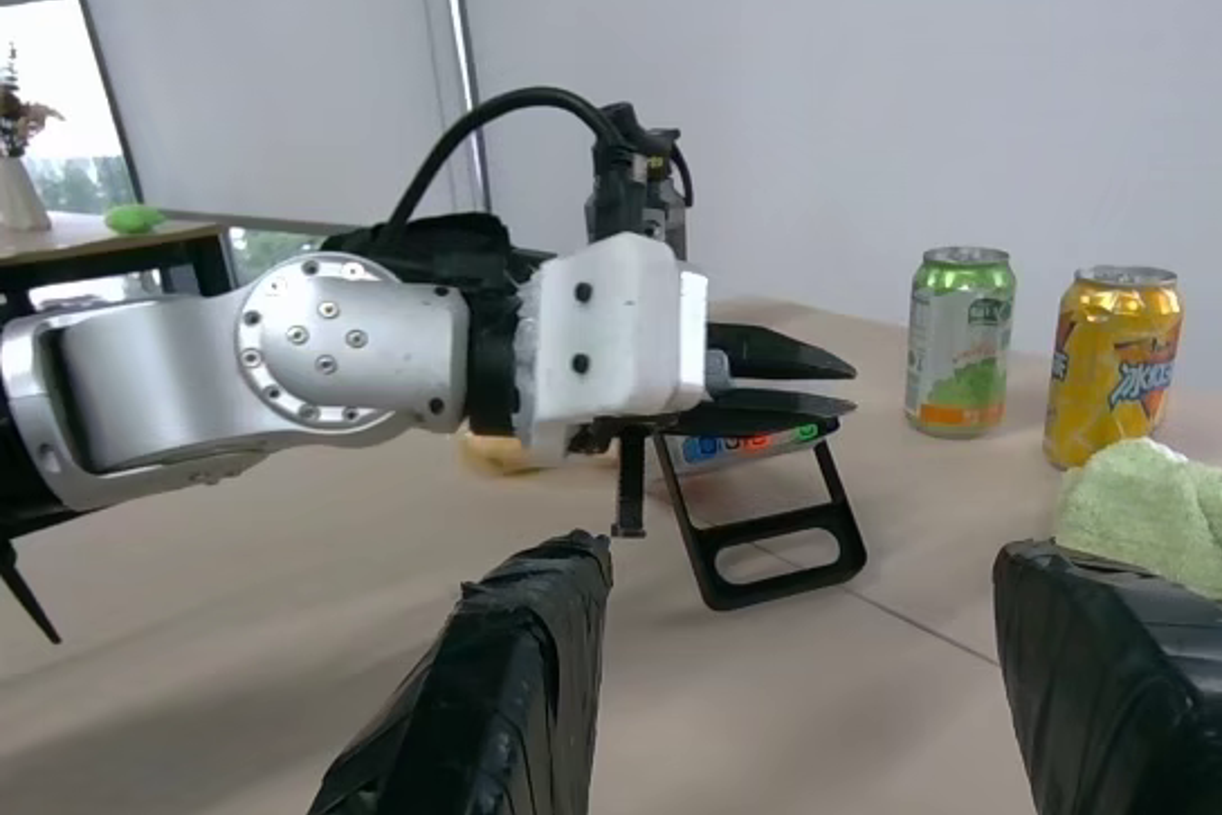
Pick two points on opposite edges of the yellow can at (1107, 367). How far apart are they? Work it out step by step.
True size ≈ 5.4 cm
Endpoints: (1055, 360), (1170, 376)
Size in pixels = √((1170 − 1055)² + (376 − 360)²) = 116 px
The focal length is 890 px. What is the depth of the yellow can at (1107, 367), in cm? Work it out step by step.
Distance = focal length × true size ÷ size in pixels = 890 × 5.4 ÷ 116 = 41.4 cm
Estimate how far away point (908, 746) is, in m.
0.294
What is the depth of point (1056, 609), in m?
0.083
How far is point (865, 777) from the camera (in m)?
0.282
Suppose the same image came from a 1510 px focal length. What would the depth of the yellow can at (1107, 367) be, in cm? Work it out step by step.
Distance = focal length × true size ÷ size in pixels = 1510 × 5.4 ÷ 116 = 70.3 cm
